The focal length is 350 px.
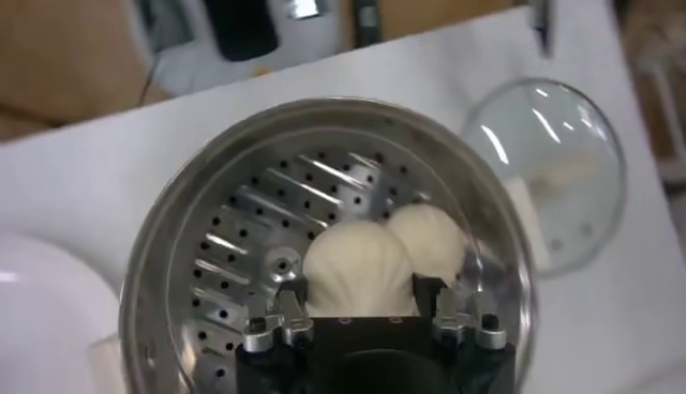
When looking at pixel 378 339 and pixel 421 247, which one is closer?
pixel 378 339

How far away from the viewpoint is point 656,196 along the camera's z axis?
553 mm

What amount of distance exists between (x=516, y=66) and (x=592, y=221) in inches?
10.15

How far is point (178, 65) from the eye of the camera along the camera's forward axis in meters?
0.93

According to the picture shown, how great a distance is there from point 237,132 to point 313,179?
9.4 cm

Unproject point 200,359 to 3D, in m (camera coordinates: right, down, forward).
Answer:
(-0.122, 0.131, 0.296)

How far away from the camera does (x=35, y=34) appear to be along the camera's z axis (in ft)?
3.51

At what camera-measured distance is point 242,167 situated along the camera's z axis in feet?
0.99

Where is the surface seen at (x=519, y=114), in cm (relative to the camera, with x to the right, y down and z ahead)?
(25.6, -13.2, 51.8)

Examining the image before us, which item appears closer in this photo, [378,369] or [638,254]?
[378,369]

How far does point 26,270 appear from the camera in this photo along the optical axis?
387mm

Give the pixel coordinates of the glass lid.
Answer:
(553, 171)

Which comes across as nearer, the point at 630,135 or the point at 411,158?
the point at 411,158

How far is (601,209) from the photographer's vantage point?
20.81 inches

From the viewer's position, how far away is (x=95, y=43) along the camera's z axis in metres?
1.10

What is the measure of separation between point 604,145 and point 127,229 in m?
0.68

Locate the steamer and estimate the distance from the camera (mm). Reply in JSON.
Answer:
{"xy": [323, 215], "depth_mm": 316}

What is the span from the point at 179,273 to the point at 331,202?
0.461 feet

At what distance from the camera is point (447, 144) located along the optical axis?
0.27 m
